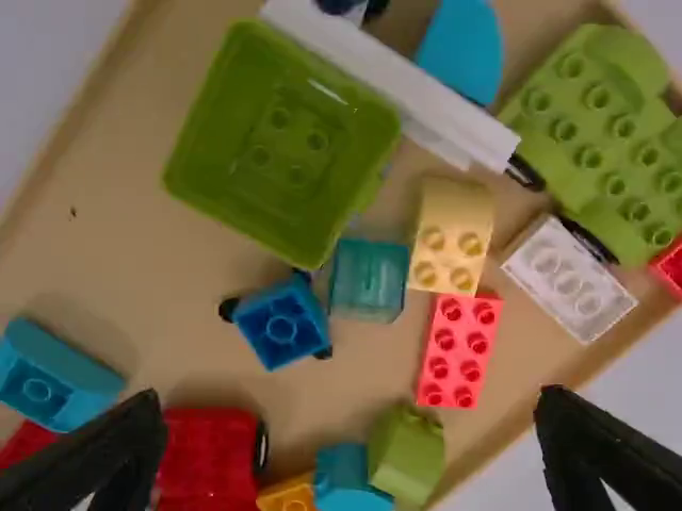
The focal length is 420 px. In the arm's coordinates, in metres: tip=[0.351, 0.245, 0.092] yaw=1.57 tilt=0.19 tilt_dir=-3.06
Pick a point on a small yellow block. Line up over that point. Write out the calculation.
Small yellow block: pixel (453, 234)
Going straight down, the gripper lands at: (354, 276)
Offset right in the picture ≈ 0.042 m
Offset up in the picture ≈ 0.021 m
Picture right, in the arm's axes = (cos(yaw), sin(yaw)) = (cos(1.57), sin(1.57)) = (0.001, 1.000)
Picture up, in the arm's axes = (-sin(yaw), cos(yaw)) = (-1.000, 0.001)
Move = offset right × picture right + offset up × picture up = 0.042 × (0.001, 1.000) + 0.021 × (-1.000, 0.001) = (-0.021, 0.042) m
Goal = tip + move = (0.351, 0.245) + (-0.021, 0.042) = (0.330, 0.287) m
Length of the move = √((-0.021)² + 0.042²) = 0.047 m
Lined up before moving (within 0.02 m)? 0.047 ≥ 0.02, so no
